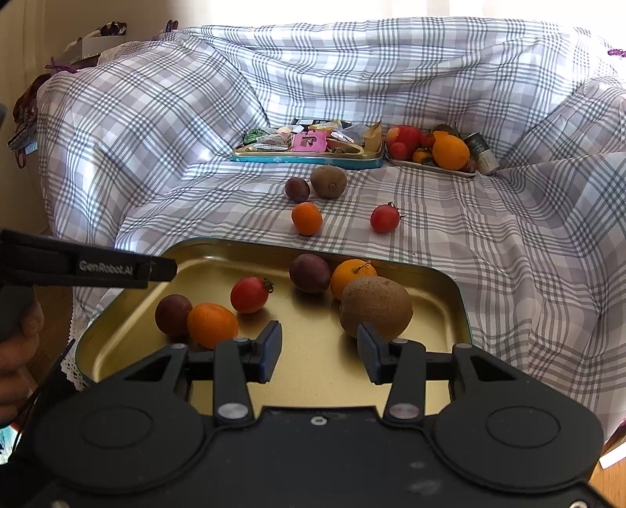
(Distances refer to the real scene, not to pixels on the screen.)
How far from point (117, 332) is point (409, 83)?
2.165 ft

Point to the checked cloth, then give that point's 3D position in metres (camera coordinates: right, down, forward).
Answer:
(509,235), at (0.249, -0.030, 0.328)

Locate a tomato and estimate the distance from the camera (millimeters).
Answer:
[384, 219], 343 millimeters

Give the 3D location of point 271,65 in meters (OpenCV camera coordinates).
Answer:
(-0.116, -0.457, 0.580)

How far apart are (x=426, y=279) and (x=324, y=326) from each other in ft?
0.36

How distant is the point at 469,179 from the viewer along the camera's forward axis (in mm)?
501

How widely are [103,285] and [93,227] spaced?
15.58 inches

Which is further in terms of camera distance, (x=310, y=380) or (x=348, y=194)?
(x=348, y=194)

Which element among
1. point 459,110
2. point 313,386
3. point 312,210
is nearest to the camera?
point 313,386

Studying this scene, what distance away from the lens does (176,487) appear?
33 mm

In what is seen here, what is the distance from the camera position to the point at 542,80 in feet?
1.23

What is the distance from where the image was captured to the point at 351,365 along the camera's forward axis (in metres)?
0.23

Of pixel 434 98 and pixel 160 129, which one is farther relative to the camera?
pixel 434 98

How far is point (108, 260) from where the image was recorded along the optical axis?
11.3cm

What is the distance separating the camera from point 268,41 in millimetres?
562

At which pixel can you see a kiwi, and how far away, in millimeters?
[329, 181], 409 millimeters

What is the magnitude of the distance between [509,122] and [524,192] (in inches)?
6.88

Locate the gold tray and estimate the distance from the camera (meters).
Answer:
[446,313], 0.255 meters

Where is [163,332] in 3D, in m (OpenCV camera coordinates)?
(-0.143, 0.068, 0.233)

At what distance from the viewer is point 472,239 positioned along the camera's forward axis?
33.6 cm

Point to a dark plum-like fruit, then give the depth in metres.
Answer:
(297, 188), 0.407 metres

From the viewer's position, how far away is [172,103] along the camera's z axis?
1.613ft
